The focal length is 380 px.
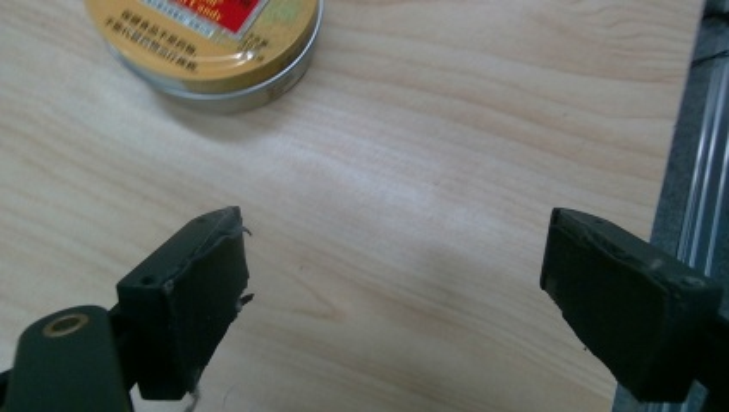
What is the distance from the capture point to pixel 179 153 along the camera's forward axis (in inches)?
4.93

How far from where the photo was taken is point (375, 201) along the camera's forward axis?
0.426 feet

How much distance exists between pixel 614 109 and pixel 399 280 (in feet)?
0.362

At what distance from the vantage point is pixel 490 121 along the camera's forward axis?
5.52 inches

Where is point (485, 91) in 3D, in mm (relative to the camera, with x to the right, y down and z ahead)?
(46, -43, 142)

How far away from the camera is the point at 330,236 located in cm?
12.6

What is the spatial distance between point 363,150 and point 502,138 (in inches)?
2.08

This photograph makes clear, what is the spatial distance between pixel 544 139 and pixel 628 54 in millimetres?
56

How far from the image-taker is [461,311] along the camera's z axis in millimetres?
126

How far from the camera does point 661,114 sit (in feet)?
0.490

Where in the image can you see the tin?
(212, 43)

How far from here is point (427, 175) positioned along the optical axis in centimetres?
13.3

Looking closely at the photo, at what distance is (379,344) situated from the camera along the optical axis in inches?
4.78

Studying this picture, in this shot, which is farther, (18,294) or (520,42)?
(520,42)

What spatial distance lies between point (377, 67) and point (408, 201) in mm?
52

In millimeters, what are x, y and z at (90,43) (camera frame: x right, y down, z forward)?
(-95, -56, 129)

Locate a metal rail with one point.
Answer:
(702, 129)

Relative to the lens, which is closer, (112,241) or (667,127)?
(112,241)
